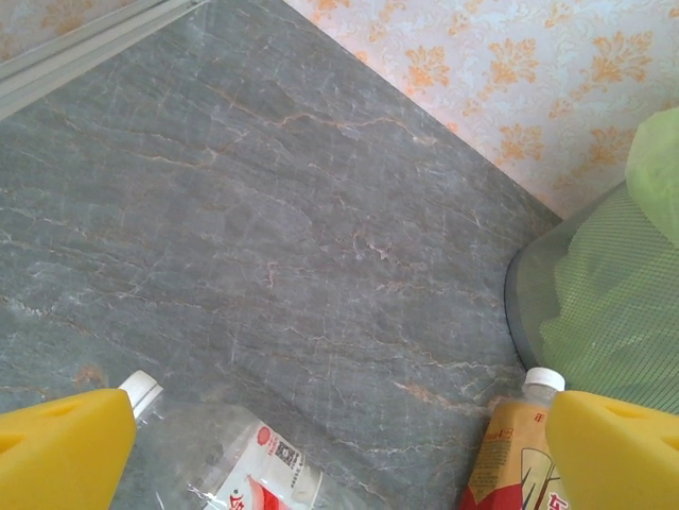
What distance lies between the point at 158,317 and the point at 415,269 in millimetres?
227

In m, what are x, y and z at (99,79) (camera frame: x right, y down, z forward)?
(-0.197, -0.148, 0.347)

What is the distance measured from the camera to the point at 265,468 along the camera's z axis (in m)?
0.219

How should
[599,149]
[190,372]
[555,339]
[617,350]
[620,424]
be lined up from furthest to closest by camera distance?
[599,149]
[555,339]
[617,350]
[190,372]
[620,424]

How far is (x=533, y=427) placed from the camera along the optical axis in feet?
0.996

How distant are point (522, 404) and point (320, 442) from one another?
0.158 metres

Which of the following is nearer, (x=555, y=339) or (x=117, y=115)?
(x=117, y=115)

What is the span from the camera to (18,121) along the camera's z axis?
0.307 meters

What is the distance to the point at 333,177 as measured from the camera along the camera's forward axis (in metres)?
0.402

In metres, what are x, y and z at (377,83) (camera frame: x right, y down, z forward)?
(0.050, -0.203, 0.490)

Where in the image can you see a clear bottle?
(228, 457)

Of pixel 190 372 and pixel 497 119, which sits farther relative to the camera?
pixel 497 119

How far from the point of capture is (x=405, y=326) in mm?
363

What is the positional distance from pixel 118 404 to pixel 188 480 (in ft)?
0.548

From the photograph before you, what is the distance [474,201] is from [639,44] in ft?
0.656

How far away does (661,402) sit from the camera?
0.321 metres

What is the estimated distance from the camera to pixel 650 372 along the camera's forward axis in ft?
1.046

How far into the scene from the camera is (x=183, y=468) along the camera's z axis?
0.757 ft
